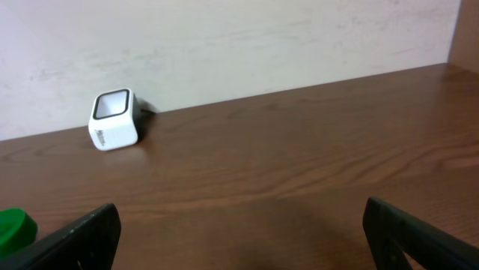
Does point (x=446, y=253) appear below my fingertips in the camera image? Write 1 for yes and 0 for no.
1
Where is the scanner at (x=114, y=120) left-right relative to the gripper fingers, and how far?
Left: 0.239 m
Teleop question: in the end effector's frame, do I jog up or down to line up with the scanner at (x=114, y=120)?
Down
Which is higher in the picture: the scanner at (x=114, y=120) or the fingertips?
The scanner at (x=114, y=120)
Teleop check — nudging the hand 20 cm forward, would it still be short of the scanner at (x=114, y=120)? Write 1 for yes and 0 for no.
1
